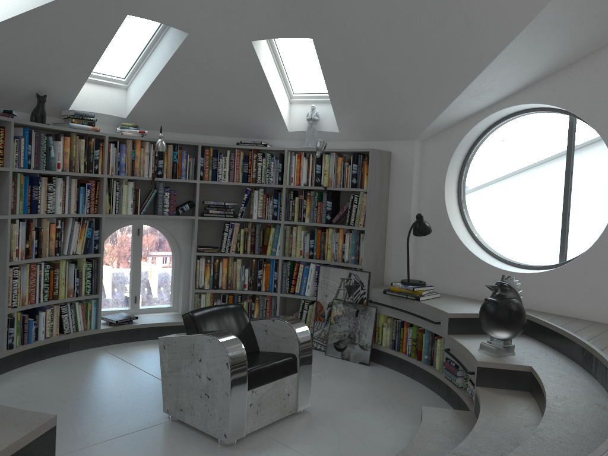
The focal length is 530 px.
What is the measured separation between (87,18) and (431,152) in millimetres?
3256

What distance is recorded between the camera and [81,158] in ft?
15.9

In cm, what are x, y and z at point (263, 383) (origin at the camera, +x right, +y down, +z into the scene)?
(-26, 113, 345)

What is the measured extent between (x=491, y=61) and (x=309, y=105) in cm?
221

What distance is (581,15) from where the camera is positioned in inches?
139

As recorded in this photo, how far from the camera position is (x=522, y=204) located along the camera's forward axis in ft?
77.4

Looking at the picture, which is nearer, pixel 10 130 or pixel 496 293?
pixel 496 293

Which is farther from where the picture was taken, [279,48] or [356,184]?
[279,48]

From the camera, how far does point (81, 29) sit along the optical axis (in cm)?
406

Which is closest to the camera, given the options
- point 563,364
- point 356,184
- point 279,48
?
point 563,364

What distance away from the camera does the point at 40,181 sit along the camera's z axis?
459 cm

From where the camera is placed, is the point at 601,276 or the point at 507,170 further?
the point at 507,170

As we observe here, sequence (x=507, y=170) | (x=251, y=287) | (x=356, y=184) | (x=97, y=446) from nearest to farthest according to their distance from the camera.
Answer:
1. (x=97, y=446)
2. (x=356, y=184)
3. (x=251, y=287)
4. (x=507, y=170)

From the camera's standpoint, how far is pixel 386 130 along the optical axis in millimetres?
5254

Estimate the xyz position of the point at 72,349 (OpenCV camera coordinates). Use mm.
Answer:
(-2143, 1268, 4865)

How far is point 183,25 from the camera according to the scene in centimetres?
449

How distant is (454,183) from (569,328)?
1.81 metres

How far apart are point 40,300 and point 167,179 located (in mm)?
1627

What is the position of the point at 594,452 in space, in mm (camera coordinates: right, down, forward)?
(1062, 878, 1927)

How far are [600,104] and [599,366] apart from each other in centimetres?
209

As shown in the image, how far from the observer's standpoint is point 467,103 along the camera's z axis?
4.58 metres

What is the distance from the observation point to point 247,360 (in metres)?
3.31

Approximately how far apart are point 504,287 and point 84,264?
3.71 metres
